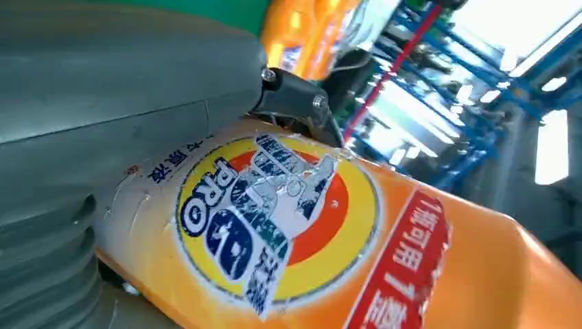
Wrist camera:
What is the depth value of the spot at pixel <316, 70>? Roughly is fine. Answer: 24 in.
